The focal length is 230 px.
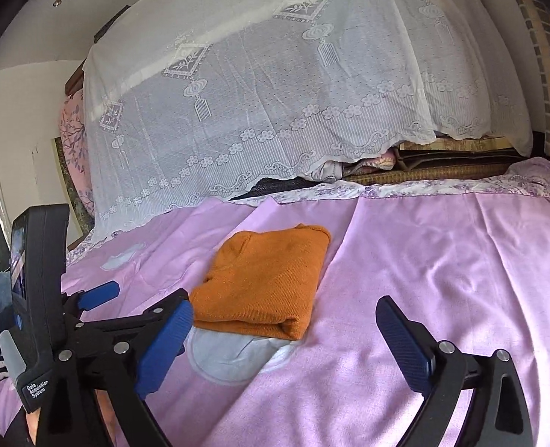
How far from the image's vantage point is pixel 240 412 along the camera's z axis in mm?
138

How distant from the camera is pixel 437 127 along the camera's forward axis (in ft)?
1.575

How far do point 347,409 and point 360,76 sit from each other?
2.273ft

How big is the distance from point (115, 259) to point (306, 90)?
73.1 cm

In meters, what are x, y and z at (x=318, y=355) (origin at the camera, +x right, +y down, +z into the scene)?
(0.038, 0.118, 0.182)

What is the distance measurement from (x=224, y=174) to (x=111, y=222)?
2.033 ft

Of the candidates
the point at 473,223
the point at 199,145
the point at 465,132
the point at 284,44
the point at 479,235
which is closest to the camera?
the point at 479,235

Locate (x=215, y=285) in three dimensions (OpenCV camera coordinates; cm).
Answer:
(-7.1, 7.3, 26.3)

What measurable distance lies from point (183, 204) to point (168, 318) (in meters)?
0.851

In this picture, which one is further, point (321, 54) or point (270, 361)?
point (321, 54)

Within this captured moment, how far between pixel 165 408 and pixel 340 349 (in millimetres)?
181

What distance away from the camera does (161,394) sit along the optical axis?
0.549ft

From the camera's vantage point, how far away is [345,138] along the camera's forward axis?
1.976ft

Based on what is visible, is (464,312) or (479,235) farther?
(479,235)

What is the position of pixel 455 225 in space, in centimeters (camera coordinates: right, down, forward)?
(30.6, -0.2, 30.7)

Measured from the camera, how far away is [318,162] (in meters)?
0.670

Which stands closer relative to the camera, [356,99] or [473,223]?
[473,223]

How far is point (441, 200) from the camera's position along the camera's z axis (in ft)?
1.182

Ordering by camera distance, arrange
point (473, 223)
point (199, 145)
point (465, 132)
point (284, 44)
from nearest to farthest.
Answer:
1. point (473, 223)
2. point (465, 132)
3. point (284, 44)
4. point (199, 145)

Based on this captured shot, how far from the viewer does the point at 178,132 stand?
2.470 feet

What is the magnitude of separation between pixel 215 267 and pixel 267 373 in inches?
6.78

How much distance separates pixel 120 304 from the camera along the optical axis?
315 mm

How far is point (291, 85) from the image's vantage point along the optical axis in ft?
1.989
